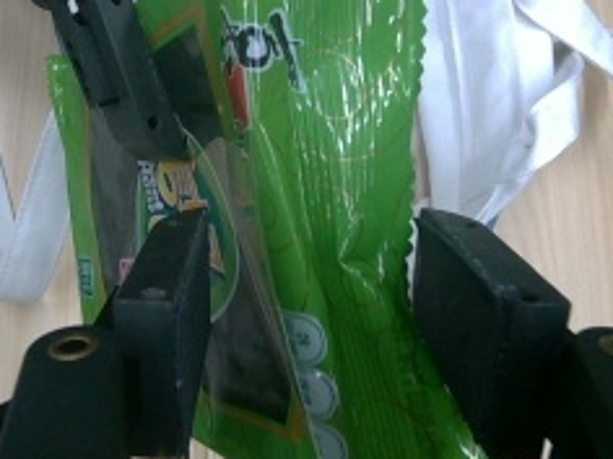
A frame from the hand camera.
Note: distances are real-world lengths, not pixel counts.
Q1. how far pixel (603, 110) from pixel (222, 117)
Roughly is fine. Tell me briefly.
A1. 36 centimeters or so.

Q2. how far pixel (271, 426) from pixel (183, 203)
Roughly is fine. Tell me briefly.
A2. 5 centimeters or so.

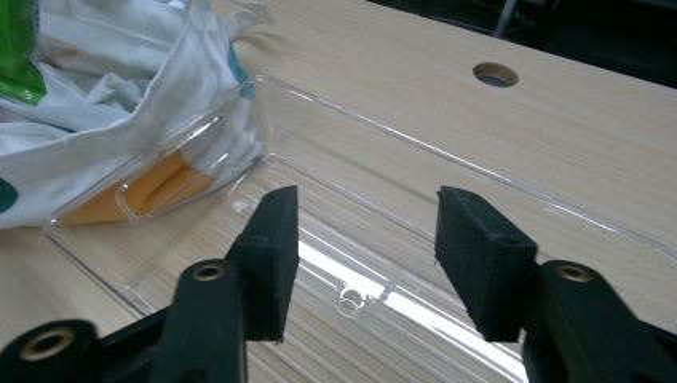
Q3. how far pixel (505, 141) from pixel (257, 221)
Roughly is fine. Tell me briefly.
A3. 29 centimeters or so.

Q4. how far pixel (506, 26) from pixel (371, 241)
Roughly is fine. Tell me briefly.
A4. 154 centimeters or so.

